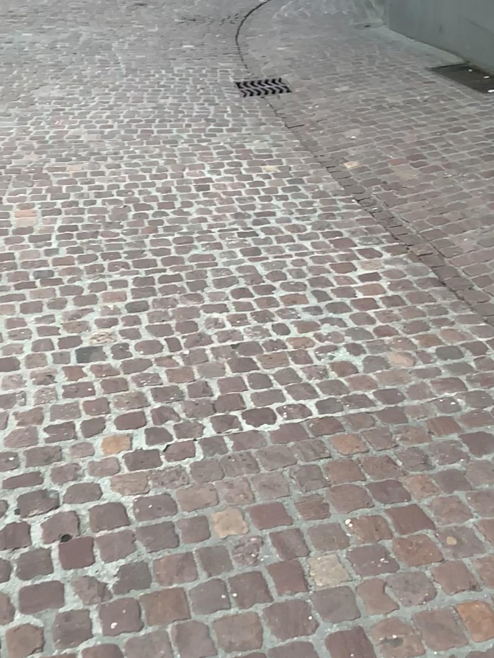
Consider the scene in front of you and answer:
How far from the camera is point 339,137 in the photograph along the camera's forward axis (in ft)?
16.5

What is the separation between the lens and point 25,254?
11.9 feet

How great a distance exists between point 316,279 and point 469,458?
48.8 inches

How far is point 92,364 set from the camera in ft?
9.26

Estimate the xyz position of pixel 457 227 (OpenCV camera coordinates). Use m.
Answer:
(0.95, -0.46, 3.81)

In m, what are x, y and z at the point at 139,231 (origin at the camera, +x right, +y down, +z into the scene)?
(-0.50, -0.45, 3.86)

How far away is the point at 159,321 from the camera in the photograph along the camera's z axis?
10.1ft

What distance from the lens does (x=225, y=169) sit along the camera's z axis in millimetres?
4599

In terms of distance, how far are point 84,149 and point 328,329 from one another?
2472 mm

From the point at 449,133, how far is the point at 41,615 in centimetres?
396

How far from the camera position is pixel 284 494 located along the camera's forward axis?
88.2 inches

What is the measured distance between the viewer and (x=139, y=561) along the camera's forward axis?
2023 millimetres

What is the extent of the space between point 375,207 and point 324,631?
2.60 m

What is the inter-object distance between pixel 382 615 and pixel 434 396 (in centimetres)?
93

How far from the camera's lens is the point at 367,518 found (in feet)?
7.07

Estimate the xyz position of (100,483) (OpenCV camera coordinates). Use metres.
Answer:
(-0.40, 0.42, 2.28)

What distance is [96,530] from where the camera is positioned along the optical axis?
2.12 meters

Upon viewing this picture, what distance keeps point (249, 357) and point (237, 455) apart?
0.54 metres
